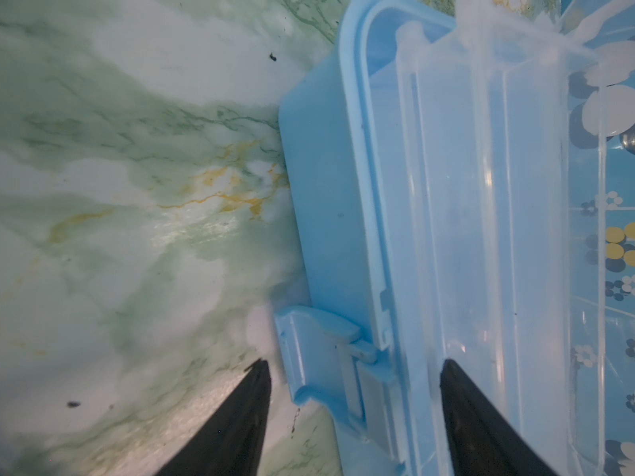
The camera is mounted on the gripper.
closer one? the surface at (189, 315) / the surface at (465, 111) surface at (465, 111)
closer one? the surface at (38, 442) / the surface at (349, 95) surface at (349, 95)
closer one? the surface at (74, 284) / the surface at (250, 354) surface at (74, 284)
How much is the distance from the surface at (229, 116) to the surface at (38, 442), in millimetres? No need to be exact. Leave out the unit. 127
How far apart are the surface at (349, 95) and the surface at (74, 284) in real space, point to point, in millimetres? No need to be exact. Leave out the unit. 112
